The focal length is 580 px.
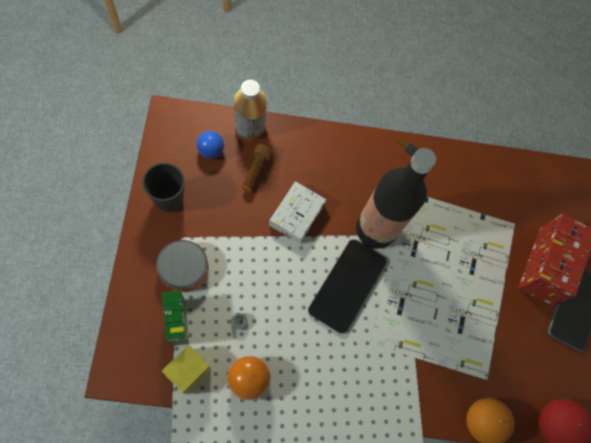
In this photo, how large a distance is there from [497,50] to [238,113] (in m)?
1.423

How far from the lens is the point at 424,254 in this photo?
1046 mm

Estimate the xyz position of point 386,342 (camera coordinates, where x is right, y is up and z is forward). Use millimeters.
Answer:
(156, -208, 987)

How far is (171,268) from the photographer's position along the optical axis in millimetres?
964

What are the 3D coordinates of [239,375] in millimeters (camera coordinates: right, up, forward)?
(-87, -239, 891)

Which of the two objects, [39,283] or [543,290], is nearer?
[543,290]

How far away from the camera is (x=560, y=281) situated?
37.92 inches

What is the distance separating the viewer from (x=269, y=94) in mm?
1947

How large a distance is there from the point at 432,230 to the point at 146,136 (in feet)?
1.833

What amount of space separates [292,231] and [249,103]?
0.757 ft

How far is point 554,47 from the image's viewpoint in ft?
6.935

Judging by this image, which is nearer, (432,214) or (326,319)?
(326,319)

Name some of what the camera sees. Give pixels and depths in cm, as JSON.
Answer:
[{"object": "ball", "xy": [210, 144], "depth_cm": 103.0}, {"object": "cup", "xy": [164, 185], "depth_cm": 103.3}, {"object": "block", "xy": [187, 370], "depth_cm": 89.3}, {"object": "phone", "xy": [347, 287], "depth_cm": 100.6}]

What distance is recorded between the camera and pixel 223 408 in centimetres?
93.1

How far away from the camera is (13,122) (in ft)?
6.027

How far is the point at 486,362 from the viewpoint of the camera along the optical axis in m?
0.990

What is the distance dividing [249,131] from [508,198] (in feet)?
1.660

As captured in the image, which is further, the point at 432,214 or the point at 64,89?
the point at 64,89
